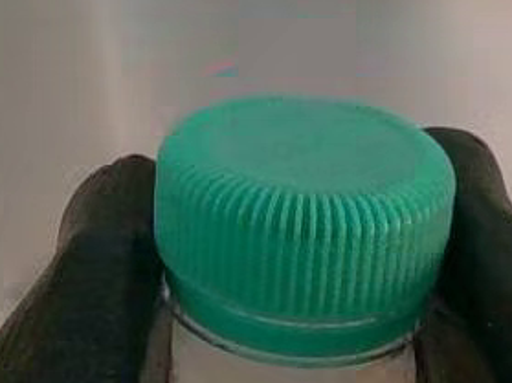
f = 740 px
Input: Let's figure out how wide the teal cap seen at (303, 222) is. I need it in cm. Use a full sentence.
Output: Side to side, the width of the teal cap seen at (303, 222) is about 2.9 centimeters.
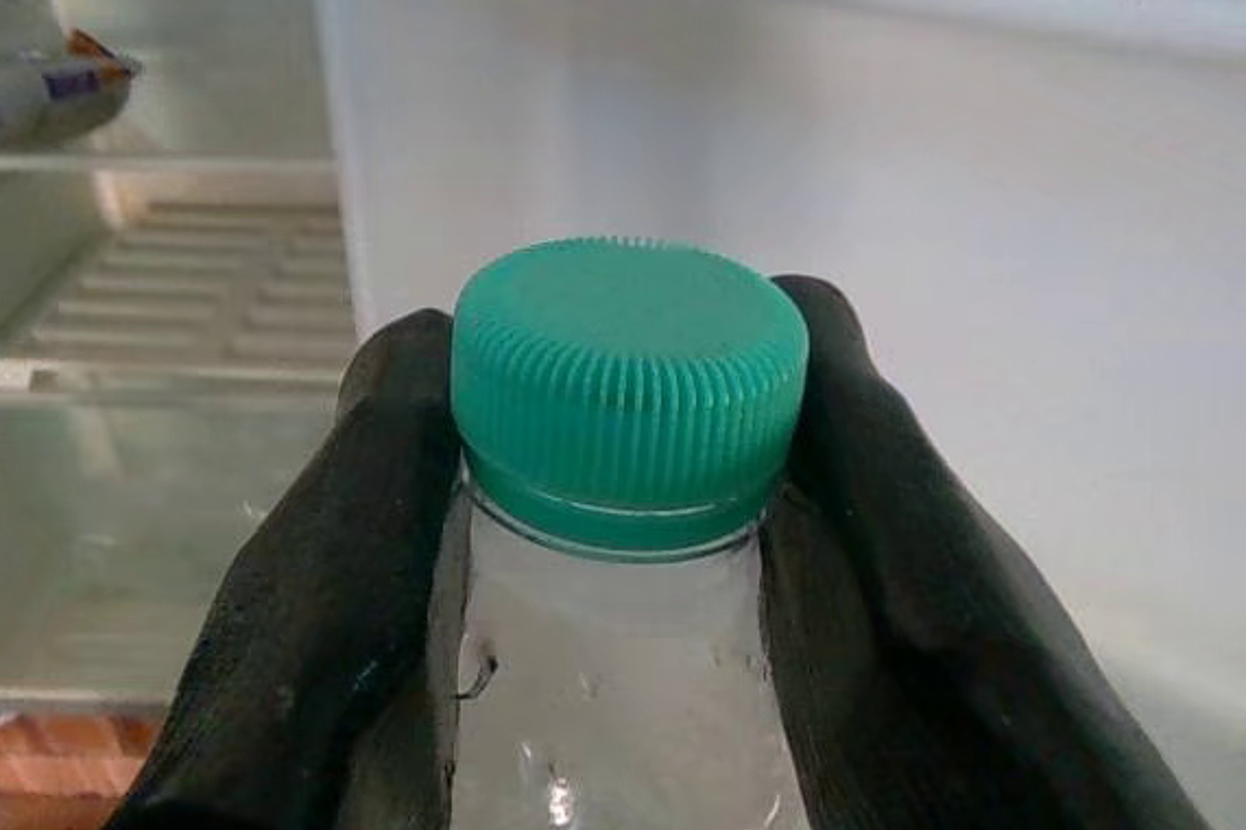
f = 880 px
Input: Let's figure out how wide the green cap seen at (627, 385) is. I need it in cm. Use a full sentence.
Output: Side to side, the width of the green cap seen at (627, 385) is about 2.9 centimeters.
